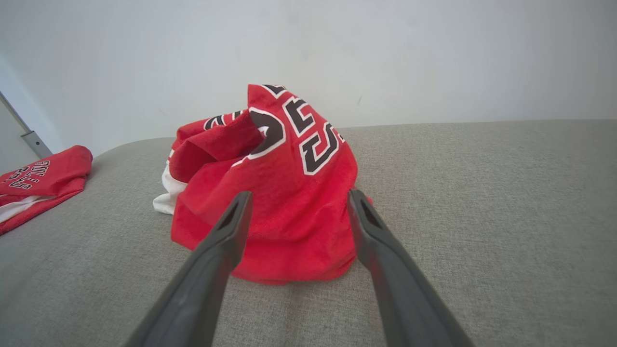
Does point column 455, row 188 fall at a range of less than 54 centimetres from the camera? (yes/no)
yes

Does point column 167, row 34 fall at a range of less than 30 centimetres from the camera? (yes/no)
no

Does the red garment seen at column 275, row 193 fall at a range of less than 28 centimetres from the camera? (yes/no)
yes

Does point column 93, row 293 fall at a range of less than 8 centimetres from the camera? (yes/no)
no

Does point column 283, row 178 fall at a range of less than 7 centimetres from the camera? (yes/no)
no

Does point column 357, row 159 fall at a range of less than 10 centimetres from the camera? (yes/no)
no

